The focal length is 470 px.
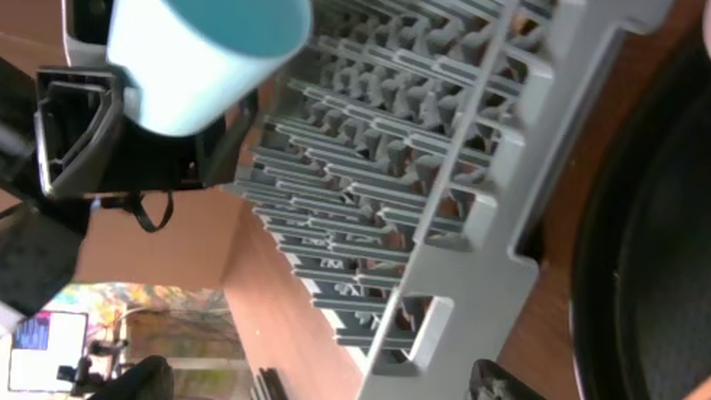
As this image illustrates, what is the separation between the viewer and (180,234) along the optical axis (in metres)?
0.913

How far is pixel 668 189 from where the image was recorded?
0.269 meters

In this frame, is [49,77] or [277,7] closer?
[277,7]

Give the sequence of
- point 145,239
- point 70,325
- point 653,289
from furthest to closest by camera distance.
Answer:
1. point 70,325
2. point 145,239
3. point 653,289

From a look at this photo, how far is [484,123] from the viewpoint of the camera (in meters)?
0.277

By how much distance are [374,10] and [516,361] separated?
0.412m

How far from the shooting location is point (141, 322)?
7.338ft

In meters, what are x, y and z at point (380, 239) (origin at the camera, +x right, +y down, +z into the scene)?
(0.023, 0.040, 0.474)

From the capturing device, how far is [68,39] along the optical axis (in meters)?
0.256

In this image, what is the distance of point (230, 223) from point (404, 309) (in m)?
0.704

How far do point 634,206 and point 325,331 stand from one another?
0.381 meters

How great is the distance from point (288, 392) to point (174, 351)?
196.5 centimetres

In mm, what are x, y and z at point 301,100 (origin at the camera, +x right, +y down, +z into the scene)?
(-81, -147, 698)

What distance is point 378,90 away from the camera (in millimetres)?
520

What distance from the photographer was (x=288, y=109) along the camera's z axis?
696mm

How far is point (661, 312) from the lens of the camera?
0.856ft

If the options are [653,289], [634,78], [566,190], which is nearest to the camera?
[653,289]

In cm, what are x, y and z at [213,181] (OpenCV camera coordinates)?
(-8.6, -1.1, 27.9)

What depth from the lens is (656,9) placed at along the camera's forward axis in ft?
0.934

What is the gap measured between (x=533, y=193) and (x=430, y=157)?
0.446 ft

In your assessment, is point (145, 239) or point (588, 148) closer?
point (588, 148)

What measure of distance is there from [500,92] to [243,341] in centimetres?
67.4
